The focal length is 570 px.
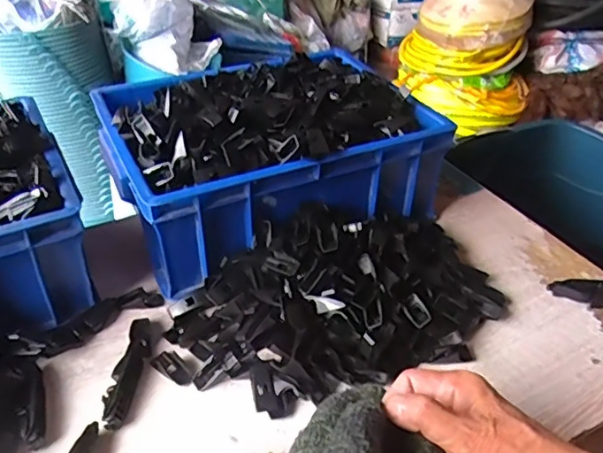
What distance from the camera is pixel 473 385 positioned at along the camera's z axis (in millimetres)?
391

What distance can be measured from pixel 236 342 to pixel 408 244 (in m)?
0.200

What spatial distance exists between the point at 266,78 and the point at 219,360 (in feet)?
1.101

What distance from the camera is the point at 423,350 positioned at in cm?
50.5

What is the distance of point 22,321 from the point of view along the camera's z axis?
1.668 ft

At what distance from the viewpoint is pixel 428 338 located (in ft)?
1.656

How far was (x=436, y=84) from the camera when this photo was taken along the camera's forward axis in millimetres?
2410

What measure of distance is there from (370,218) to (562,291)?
0.682ft

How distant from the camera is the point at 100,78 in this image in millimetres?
1594

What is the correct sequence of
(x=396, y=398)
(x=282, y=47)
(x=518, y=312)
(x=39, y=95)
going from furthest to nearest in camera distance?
(x=282, y=47), (x=39, y=95), (x=518, y=312), (x=396, y=398)

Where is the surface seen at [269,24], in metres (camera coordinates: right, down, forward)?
(-0.151, -0.945, 2.646)

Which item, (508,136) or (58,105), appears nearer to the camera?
(508,136)

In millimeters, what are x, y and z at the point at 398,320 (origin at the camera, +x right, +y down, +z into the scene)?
(87, 85, 511)

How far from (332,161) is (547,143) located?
597 millimetres

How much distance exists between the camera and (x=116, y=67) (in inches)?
68.62

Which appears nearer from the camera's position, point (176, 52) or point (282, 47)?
point (176, 52)

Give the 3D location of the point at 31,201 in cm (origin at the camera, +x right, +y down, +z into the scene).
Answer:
(-22.3, -2.1, 46.8)

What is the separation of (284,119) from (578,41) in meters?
2.318

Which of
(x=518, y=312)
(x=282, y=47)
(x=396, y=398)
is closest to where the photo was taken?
(x=396, y=398)

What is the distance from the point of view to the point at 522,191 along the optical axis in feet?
3.454

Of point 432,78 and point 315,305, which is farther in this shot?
point 432,78

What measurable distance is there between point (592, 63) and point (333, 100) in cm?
226.4

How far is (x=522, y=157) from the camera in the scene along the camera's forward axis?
1017mm
